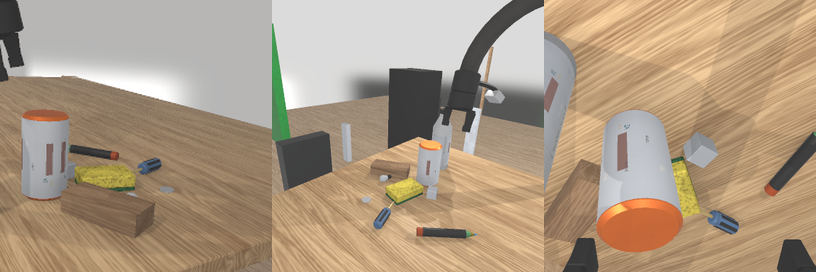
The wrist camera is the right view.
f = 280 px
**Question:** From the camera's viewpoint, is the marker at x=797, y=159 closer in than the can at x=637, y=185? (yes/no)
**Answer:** No

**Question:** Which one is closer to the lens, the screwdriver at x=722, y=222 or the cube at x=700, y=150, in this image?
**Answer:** The cube

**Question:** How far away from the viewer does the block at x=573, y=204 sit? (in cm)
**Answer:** 31.4 centimetres

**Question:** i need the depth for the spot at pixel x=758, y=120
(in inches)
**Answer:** 12.6 inches

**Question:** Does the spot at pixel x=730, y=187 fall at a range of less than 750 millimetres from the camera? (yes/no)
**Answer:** Yes

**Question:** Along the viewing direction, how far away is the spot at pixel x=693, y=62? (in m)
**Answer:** 0.263 metres

